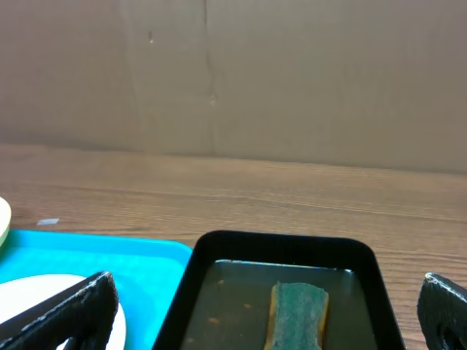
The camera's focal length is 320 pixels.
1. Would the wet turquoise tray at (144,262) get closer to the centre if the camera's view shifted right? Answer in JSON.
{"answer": "no"}
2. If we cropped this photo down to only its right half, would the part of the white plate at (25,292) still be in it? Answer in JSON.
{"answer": "no"}
